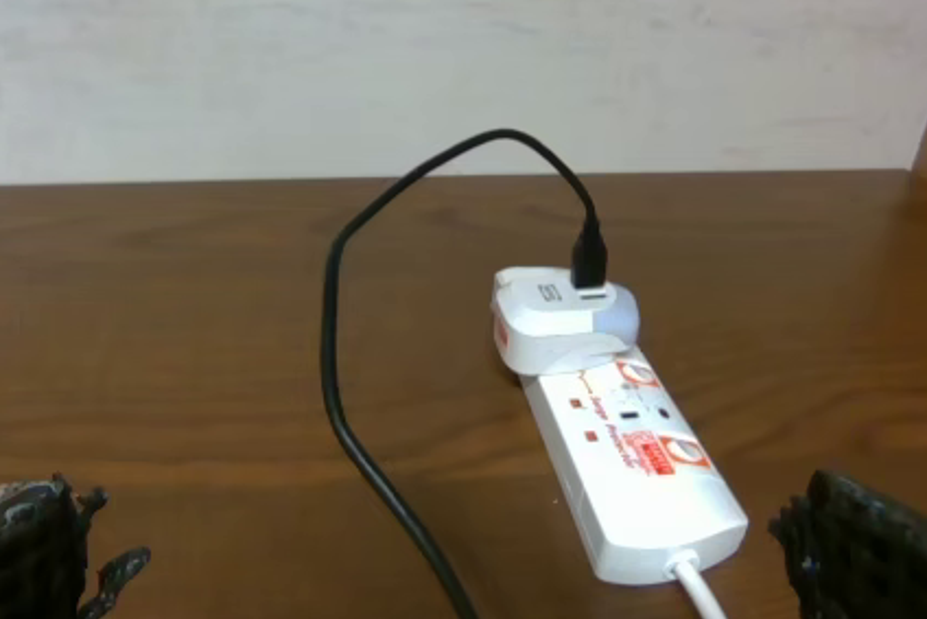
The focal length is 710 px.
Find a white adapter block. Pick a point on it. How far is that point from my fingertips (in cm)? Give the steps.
Where the fingertips would meet: pixel (422, 548), depth ≈ 9.5 cm
White adapter block: pixel (656, 510), depth ≈ 27.0 cm
Forward = object depth − fingertip depth = 27.0 − 9.5 = 17.5 cm
Right of the fingertips ≈ 8.9 cm
Down from the fingertips ≈ 5.0 cm
Straight-line distance = √(forward² + right² + down²) = √(17.5² + 8.9² + 5.0²) = 20.3 cm
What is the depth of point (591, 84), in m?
0.60
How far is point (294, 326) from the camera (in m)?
0.42
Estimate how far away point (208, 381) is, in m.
0.37
